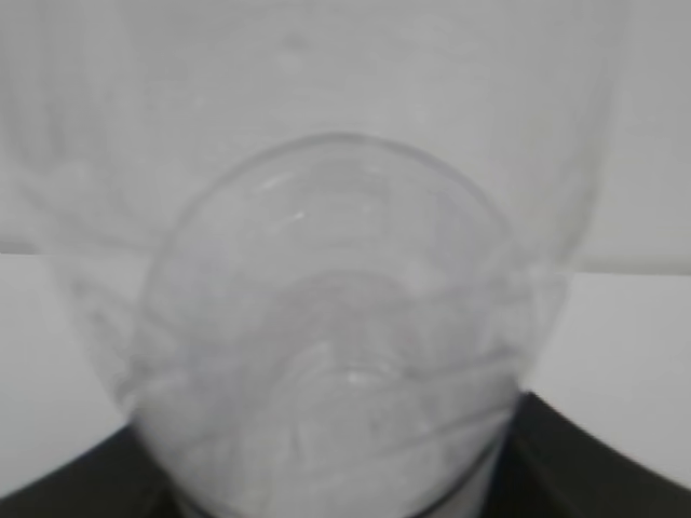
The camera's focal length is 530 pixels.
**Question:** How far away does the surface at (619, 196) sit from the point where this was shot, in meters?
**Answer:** 0.386 meters

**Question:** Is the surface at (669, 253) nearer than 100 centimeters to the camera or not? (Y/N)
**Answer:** Y

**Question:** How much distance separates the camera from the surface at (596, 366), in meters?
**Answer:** 0.323 meters

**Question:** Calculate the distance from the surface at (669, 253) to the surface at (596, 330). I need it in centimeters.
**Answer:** 11.3 centimeters

